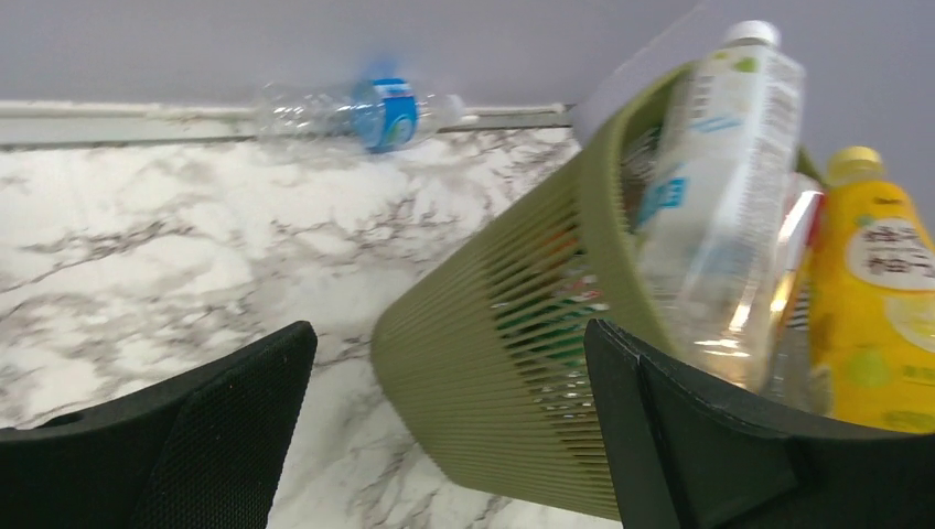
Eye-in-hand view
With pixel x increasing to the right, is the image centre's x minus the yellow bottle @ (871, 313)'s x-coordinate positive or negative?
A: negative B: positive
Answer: A
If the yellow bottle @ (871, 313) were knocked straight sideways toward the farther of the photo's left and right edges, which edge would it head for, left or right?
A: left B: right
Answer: A
